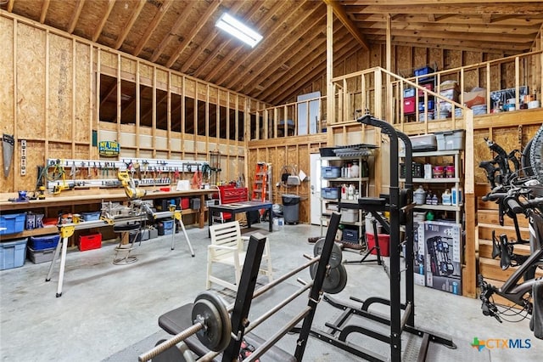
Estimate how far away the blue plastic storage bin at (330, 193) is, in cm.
579.7
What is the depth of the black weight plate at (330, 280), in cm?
213.3
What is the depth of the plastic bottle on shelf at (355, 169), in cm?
555.5
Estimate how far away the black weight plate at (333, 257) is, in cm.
213.7
